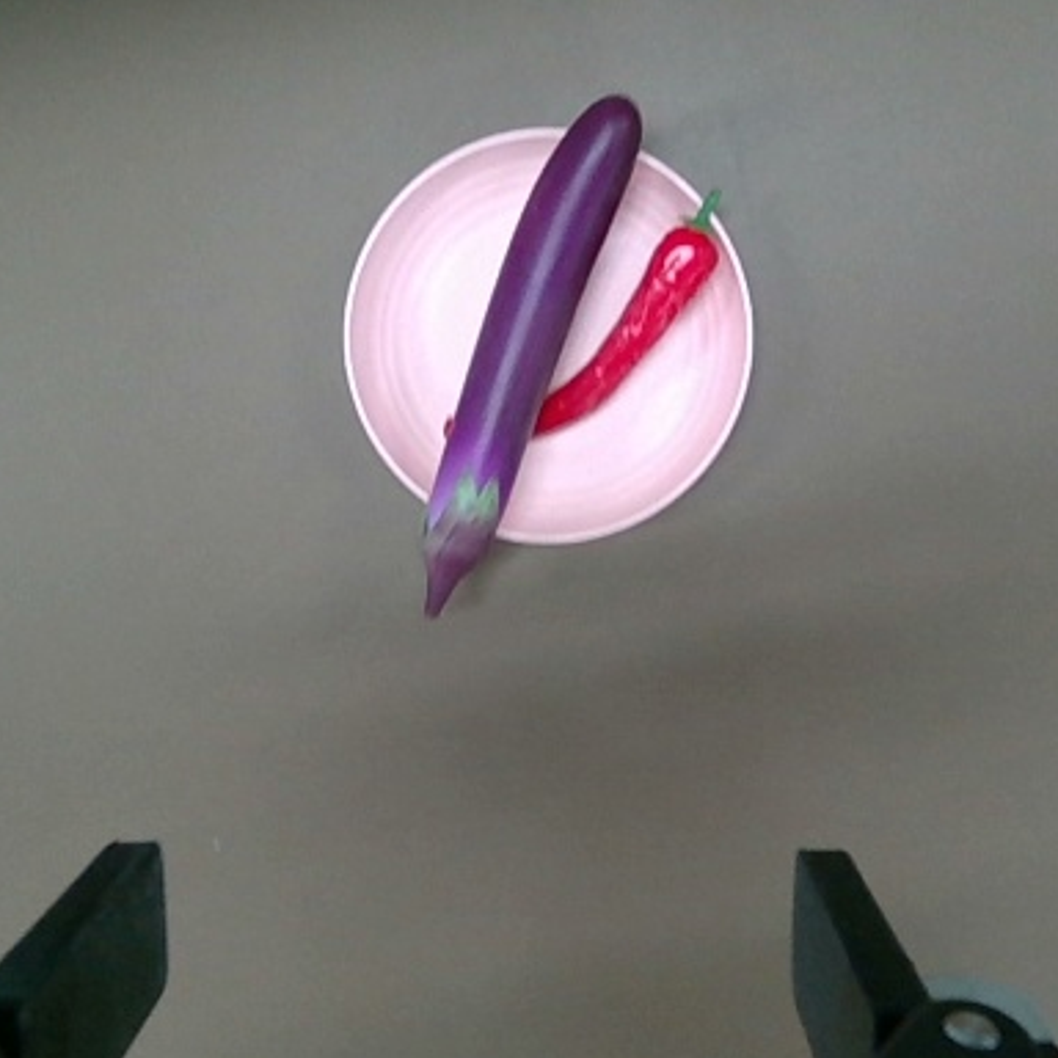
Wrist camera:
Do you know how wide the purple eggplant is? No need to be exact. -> 38 millimetres.
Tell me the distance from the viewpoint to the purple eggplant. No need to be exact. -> 479 millimetres.
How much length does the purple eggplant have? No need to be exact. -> 243 millimetres.
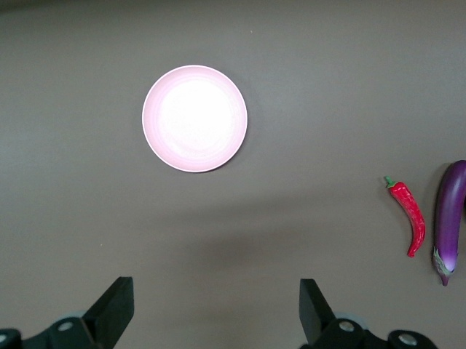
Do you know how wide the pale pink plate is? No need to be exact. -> 195 millimetres.
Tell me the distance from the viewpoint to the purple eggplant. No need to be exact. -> 520 millimetres.
